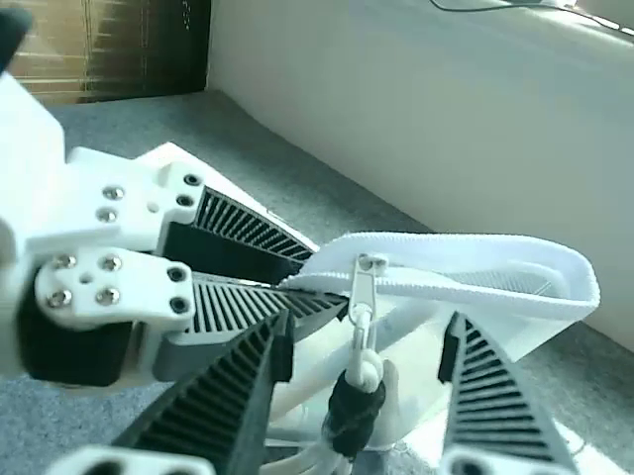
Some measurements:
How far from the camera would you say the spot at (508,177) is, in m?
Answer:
About 0.508 m from the camera.
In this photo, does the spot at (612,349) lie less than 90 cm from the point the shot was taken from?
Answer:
yes
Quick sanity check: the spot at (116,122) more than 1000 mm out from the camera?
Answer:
no
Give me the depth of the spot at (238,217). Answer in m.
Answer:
Its depth is about 0.192 m.
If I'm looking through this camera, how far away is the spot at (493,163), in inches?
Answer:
Roughly 20.2 in.
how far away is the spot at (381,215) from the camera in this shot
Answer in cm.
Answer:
58.3 cm.
